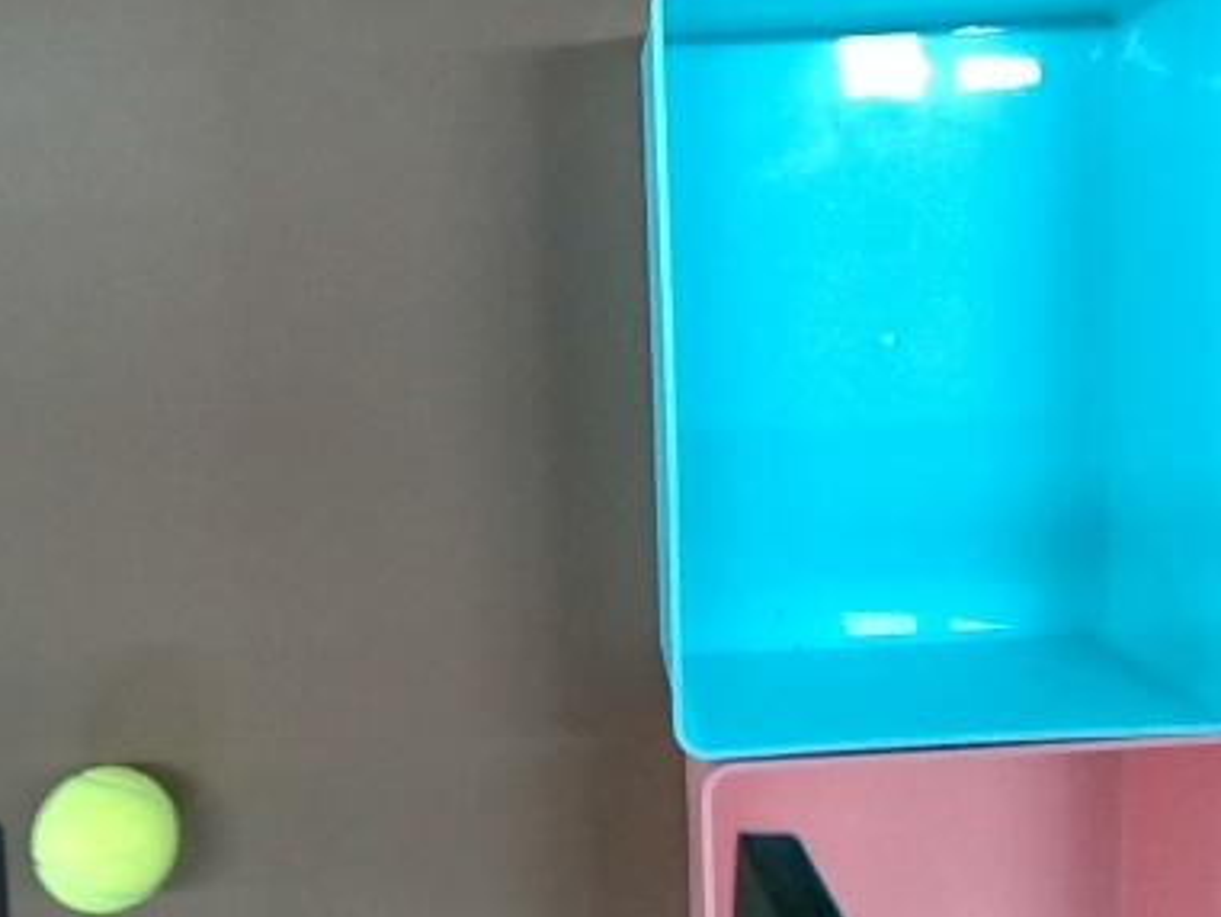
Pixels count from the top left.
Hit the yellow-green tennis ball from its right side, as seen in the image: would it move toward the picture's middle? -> no
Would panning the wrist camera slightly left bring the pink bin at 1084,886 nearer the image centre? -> no
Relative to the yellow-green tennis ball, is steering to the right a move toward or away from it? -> away from
